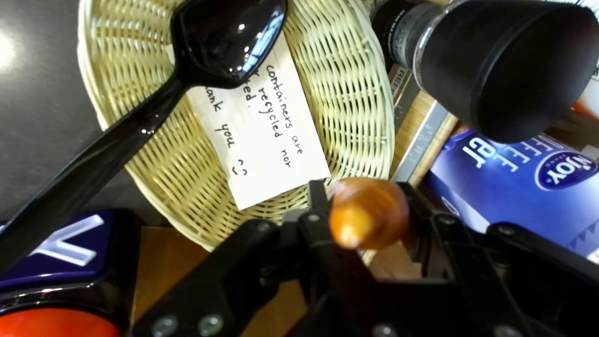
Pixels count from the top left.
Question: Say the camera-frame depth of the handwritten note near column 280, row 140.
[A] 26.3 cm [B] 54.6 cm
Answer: A

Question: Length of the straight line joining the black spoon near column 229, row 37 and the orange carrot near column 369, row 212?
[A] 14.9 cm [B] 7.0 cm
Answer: A

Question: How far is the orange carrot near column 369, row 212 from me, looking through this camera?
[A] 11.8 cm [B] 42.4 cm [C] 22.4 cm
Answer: A

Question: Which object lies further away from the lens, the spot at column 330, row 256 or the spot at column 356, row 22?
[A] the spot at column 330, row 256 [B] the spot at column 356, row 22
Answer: B

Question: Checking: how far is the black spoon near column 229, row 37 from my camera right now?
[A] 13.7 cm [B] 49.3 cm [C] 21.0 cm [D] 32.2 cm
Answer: C

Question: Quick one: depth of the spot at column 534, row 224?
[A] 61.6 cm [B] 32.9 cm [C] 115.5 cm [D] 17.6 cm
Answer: D

